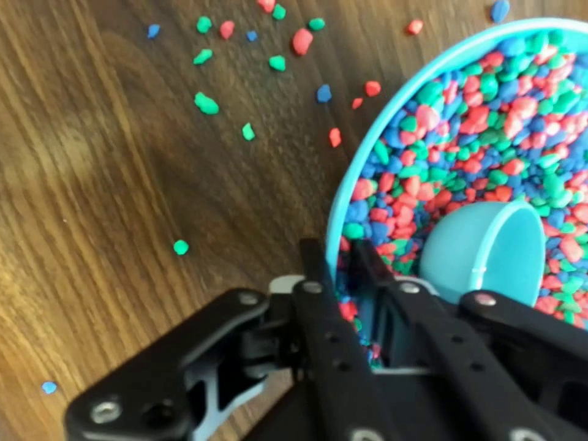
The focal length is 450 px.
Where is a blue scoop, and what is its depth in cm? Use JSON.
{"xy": [461, 244], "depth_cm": 19.0}
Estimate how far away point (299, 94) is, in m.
0.207
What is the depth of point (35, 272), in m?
0.190
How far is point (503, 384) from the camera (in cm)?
8.2
